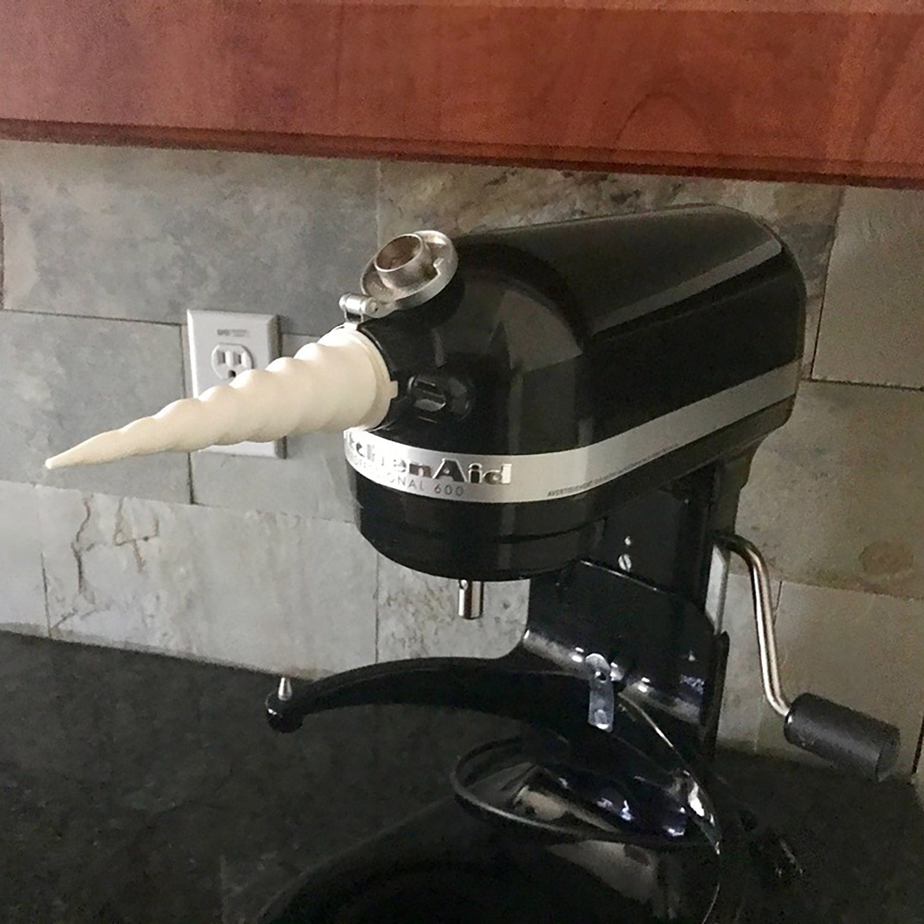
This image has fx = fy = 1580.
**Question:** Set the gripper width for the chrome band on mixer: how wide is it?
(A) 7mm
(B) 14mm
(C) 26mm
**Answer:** C

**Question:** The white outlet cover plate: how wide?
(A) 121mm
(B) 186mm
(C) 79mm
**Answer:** C

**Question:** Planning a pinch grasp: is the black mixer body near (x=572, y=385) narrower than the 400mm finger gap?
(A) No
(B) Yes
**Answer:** B

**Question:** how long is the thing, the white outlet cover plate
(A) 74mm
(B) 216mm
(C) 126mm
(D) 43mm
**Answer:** C

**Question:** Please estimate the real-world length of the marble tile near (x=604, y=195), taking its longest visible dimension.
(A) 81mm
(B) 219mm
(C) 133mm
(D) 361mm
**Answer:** D

